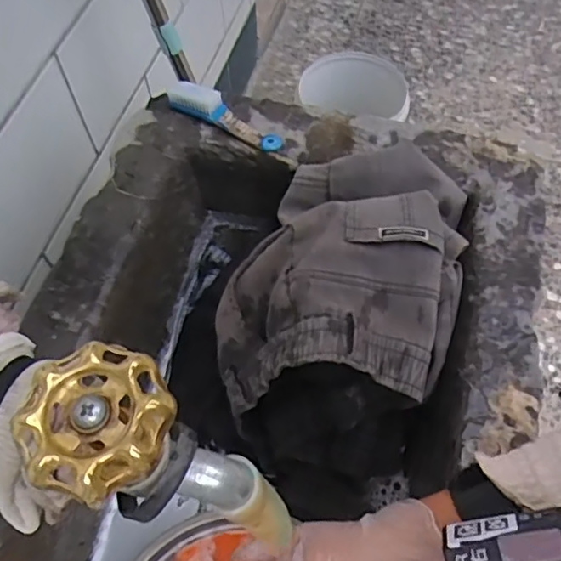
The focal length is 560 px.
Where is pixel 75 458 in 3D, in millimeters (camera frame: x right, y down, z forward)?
(-59, 51, 162)

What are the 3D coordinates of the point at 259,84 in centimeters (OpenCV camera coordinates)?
(-6.1, -56.9, 163.9)

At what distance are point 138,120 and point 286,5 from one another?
123.3 centimetres

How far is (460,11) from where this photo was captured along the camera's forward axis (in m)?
1.747

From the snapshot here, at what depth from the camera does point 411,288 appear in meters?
0.515

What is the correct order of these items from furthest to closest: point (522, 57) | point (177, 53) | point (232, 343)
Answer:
point (522, 57) > point (177, 53) > point (232, 343)

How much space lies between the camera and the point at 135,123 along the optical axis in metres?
0.669

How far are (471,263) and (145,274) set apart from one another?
35.0cm

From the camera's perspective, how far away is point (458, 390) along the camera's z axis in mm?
524

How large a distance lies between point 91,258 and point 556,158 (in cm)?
136.9

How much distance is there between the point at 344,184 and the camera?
2.047 feet

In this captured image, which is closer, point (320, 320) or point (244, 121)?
point (320, 320)

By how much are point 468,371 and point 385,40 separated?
144.0 centimetres

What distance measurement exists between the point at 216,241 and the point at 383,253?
0.330 metres

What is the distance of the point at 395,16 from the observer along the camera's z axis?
174.9 cm

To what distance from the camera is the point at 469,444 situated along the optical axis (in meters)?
0.496

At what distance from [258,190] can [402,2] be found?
1365 mm

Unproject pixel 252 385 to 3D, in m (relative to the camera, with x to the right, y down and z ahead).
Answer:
(-0.026, 0.097, 0.521)

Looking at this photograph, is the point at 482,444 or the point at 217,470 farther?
the point at 482,444

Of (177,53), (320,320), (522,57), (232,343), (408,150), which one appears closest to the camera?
(320,320)

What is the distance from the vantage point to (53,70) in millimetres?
794

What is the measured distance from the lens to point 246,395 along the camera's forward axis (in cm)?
52.1
